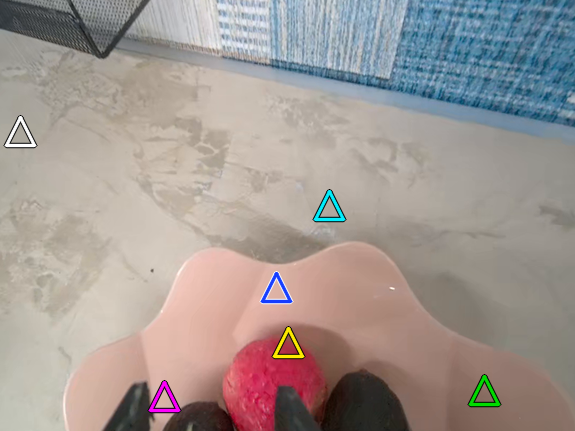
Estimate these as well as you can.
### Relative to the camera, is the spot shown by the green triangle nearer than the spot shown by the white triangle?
yes

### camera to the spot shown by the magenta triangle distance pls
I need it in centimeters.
about 21.5 cm

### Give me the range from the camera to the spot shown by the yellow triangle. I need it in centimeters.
about 21.3 cm

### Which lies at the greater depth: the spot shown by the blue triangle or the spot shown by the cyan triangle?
the spot shown by the cyan triangle

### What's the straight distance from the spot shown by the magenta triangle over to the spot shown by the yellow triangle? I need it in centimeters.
about 8.3 cm

